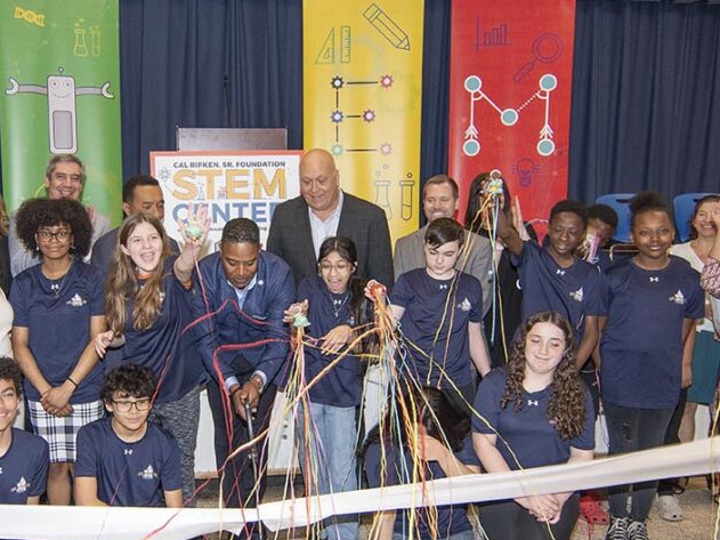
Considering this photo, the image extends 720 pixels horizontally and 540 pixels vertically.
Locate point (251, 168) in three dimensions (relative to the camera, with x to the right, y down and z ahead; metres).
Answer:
(-0.67, -0.62, 4.90)

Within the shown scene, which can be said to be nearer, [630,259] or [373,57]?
[630,259]

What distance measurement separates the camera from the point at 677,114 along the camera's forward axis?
824cm

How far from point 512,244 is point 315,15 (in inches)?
132

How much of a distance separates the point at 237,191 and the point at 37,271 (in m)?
1.90

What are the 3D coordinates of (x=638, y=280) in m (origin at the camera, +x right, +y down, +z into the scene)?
(1.20, 0.05, 3.71)

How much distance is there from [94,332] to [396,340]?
1.20 metres

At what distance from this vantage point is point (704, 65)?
830 centimetres

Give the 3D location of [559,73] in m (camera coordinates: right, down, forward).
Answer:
(1.59, -1.59, 6.89)

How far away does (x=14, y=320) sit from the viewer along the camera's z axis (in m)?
3.07

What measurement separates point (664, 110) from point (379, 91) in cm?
321

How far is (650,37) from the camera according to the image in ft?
26.6

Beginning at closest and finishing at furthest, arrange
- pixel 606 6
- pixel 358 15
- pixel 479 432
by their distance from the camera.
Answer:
pixel 479 432 → pixel 358 15 → pixel 606 6

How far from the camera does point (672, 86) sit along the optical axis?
323 inches

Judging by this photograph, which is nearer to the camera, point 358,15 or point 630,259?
point 630,259

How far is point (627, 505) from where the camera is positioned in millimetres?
3681

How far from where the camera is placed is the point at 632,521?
367 cm

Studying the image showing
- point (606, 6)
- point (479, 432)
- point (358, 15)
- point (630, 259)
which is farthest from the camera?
point (606, 6)

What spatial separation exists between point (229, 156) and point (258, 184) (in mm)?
241

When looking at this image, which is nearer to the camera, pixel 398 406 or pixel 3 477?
pixel 3 477

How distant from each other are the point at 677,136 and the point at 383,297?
21.5 feet

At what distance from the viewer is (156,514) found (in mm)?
2477

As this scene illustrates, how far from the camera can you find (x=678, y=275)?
3.71m
